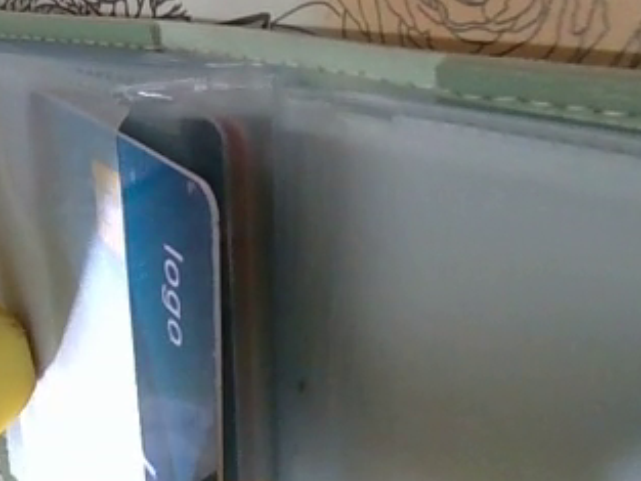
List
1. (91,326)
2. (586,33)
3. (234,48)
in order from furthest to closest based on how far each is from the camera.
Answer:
(91,326) > (234,48) > (586,33)

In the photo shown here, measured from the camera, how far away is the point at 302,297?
0.10 meters

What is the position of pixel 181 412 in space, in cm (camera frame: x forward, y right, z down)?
(9.9, -1.7, 2.1)

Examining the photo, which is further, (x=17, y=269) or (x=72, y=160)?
(x=17, y=269)

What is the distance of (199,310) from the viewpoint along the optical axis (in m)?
0.09

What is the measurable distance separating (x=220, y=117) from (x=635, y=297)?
0.150 feet

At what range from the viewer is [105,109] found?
100 mm

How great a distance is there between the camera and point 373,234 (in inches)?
3.52

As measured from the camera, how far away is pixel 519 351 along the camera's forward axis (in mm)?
84

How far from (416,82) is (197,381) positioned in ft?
0.14

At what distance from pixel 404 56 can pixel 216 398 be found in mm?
44

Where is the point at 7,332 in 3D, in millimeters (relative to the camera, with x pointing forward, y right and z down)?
(130, -53, 16)

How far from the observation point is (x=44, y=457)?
0.15 m

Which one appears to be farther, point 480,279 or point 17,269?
point 17,269

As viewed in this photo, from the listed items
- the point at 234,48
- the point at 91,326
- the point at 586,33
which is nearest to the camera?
the point at 586,33

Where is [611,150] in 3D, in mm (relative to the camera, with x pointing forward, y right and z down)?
(73, 25, -8)

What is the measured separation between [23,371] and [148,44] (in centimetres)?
6.3

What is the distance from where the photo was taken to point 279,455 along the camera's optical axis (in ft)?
0.36

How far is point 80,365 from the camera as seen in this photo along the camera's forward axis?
12.8 cm

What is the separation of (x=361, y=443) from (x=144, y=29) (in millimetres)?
60

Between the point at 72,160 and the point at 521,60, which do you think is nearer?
the point at 521,60

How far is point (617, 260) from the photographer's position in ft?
0.25
